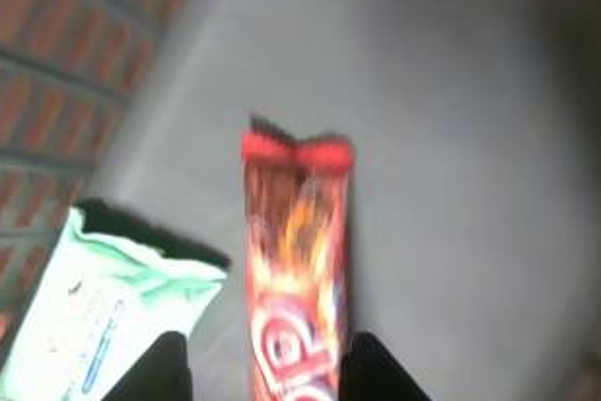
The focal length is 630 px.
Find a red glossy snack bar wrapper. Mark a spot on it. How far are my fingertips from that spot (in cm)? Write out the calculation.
Where the fingertips would meet: at (253, 366), depth ≈ 9.5 cm
Red glossy snack bar wrapper: at (296, 172), depth ≈ 29.3 cm
Forward = object depth − fingertip depth = 29.3 − 9.5 = 19.8 cm
Right of the fingertips ≈ 1.8 cm
Down from the fingertips ≈ -2.0 cm
Total distance = √(forward² + right² + down²) = √(19.8² + 1.8² + (-2.0)²) = 20.0 cm
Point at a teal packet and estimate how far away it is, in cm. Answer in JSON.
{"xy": [131, 281], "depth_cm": 28.7}
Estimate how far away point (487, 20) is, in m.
0.29
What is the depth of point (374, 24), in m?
0.30
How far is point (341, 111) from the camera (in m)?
0.30
